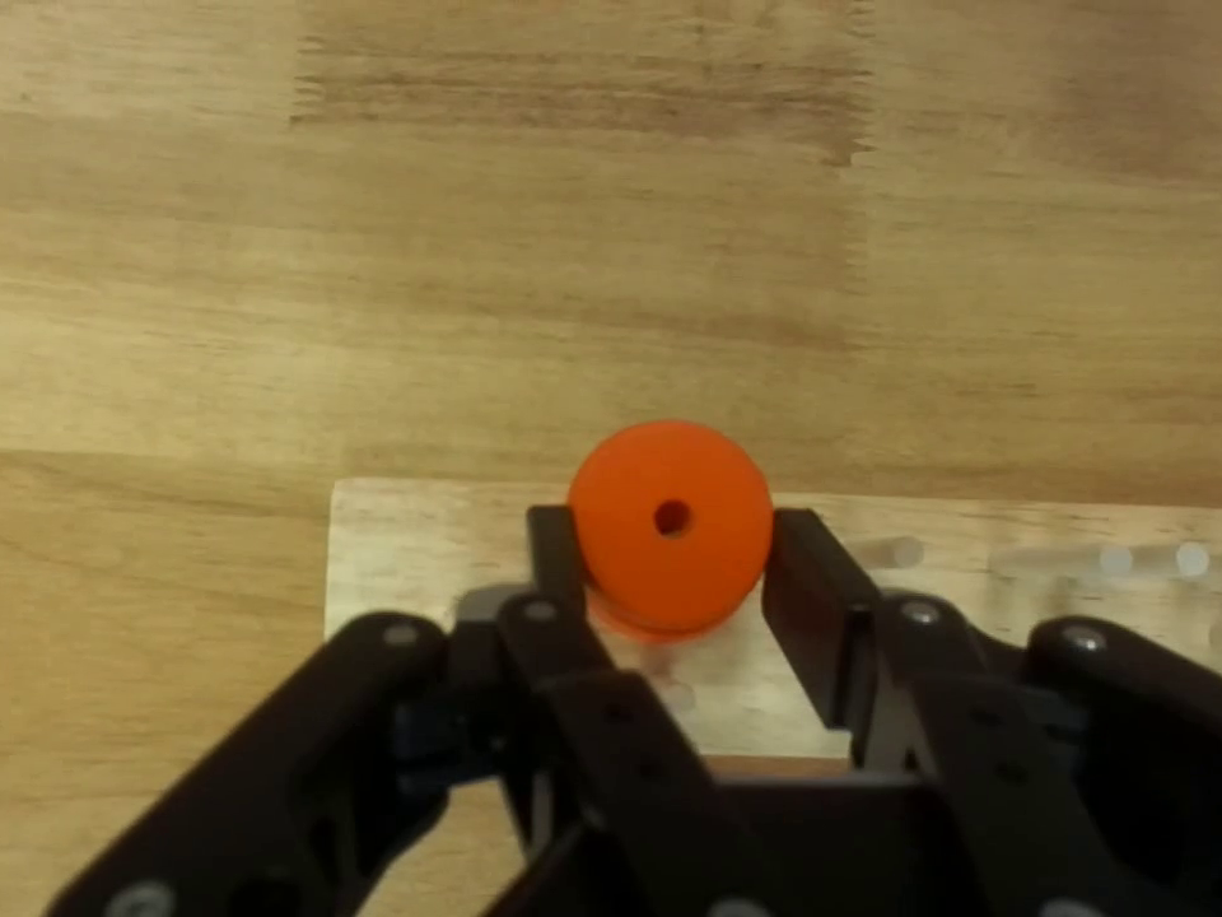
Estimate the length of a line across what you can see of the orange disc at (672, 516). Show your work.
Actual span ≈ 3.8 cm
Endpoints: (652, 421), (698, 637)
Span in pixels = √((698 - 652)² + (637 - 421)²) = 221 px
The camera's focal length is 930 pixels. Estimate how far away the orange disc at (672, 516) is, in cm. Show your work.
Depth = focal length · actual span / span in pixels = 930 · 3.8 / 221 = 16.0 cm
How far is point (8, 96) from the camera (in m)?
0.21
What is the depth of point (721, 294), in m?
0.21
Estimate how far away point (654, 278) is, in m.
0.21
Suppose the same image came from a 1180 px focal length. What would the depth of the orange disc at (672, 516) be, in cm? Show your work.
Depth = focal length · actual span / span in pixels = 1180 · 3.8 / 221 = 20.3 cm
